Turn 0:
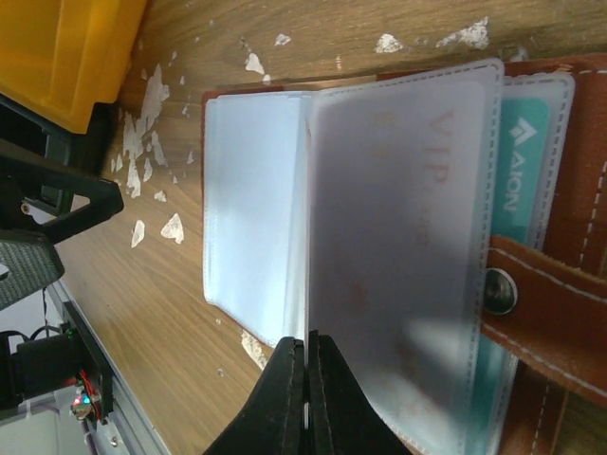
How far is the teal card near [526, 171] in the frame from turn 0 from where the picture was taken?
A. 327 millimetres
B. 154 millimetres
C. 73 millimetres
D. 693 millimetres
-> C. 73 millimetres
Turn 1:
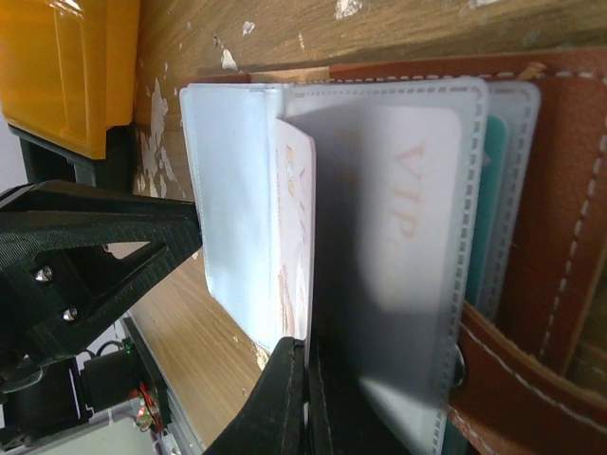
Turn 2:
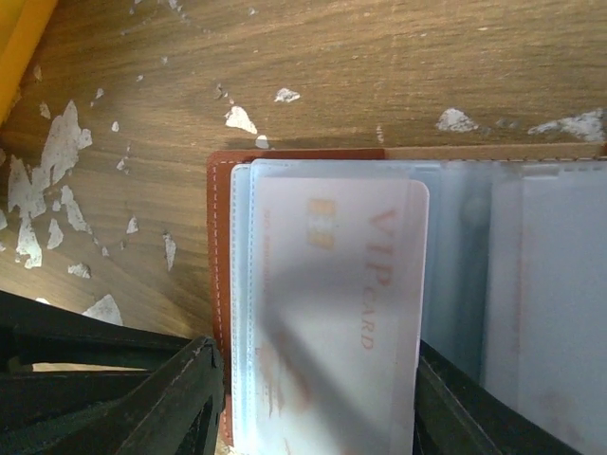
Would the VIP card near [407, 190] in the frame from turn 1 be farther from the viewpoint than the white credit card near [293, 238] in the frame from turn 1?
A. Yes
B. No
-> B. No
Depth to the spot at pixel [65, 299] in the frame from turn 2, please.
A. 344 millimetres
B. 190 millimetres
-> B. 190 millimetres
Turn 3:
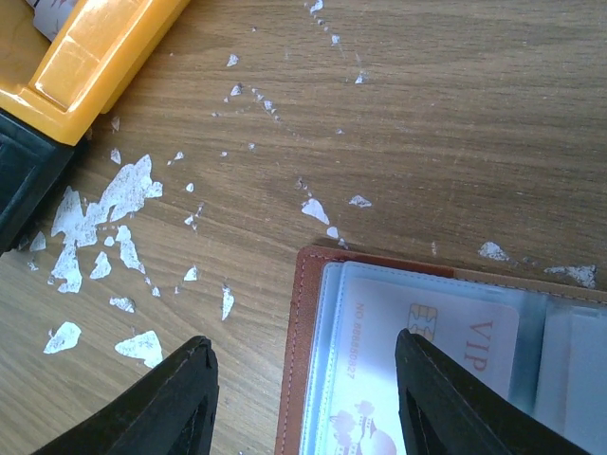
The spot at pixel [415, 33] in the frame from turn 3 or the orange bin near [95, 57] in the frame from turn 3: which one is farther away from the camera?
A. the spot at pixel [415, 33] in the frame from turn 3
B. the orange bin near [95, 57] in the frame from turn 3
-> B. the orange bin near [95, 57] in the frame from turn 3
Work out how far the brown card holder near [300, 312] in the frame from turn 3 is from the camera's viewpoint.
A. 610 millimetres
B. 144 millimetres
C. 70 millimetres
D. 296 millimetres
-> B. 144 millimetres
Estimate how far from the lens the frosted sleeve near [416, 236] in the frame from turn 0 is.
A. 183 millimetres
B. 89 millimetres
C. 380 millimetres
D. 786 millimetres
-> B. 89 millimetres
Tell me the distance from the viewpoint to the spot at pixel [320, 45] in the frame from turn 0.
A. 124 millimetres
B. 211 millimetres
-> A. 124 millimetres
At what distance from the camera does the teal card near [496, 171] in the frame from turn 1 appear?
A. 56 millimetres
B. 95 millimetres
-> A. 56 millimetres
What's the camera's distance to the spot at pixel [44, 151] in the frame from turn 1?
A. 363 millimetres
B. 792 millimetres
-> A. 363 millimetres
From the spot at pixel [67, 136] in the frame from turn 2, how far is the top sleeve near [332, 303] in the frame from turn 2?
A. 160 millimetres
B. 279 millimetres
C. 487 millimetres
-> A. 160 millimetres
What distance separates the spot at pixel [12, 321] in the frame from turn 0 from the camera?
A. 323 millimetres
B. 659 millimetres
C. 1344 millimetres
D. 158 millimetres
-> B. 659 millimetres
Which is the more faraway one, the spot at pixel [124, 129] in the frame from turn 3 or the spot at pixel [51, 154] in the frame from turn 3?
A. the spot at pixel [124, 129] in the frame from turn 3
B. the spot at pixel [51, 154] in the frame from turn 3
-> A. the spot at pixel [124, 129] in the frame from turn 3
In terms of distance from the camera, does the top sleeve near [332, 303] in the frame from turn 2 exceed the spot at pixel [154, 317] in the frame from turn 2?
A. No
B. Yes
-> A. No
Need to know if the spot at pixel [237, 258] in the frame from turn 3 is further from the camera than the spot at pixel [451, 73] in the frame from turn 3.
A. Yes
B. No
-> A. Yes
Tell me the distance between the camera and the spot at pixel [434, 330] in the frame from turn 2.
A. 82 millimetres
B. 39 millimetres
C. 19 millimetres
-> A. 82 millimetres
